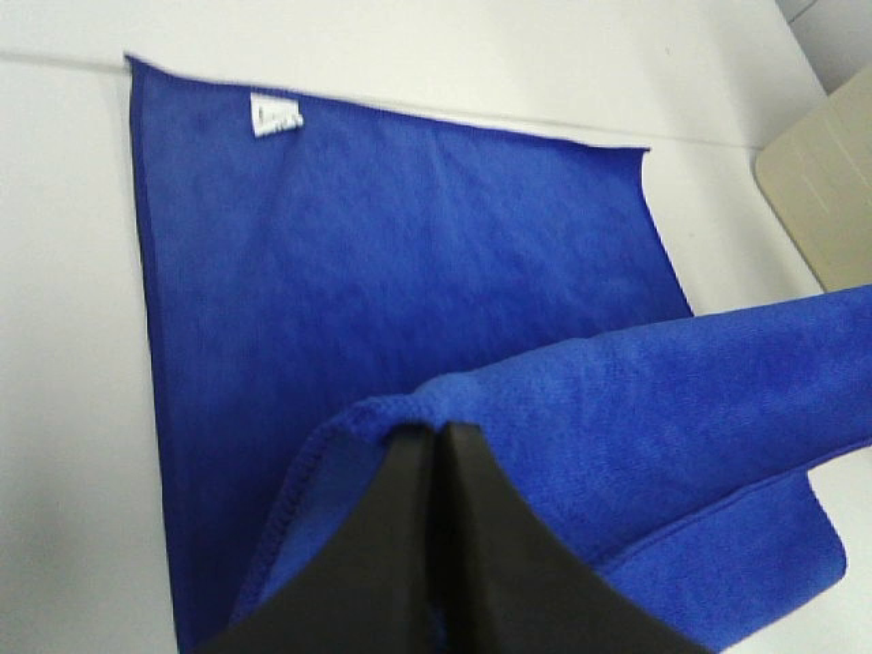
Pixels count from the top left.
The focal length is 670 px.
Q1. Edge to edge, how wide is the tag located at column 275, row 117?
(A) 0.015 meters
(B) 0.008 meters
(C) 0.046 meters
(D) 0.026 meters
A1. (D)

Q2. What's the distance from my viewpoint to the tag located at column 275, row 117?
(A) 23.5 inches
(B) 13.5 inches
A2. (B)

